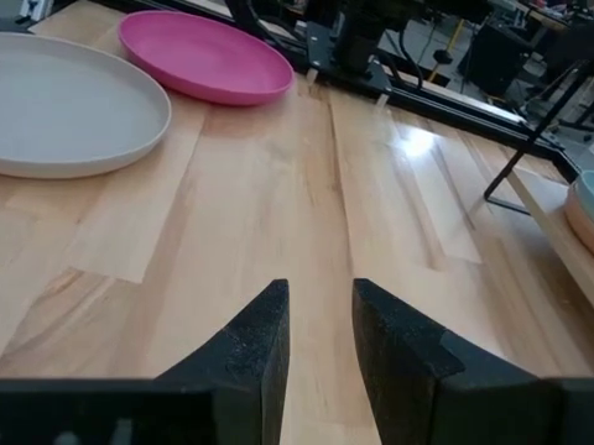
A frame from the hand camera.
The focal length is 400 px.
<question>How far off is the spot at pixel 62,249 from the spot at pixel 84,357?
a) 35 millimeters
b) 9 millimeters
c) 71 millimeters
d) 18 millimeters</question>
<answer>c</answer>
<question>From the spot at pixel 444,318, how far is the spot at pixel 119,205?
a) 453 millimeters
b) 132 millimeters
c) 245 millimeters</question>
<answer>c</answer>
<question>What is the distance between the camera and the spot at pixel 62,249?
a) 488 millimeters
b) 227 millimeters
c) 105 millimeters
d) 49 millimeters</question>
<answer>b</answer>
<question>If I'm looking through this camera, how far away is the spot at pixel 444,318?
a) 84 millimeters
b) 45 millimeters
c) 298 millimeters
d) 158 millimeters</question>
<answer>c</answer>
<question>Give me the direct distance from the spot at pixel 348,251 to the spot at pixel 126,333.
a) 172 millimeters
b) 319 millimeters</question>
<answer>a</answer>
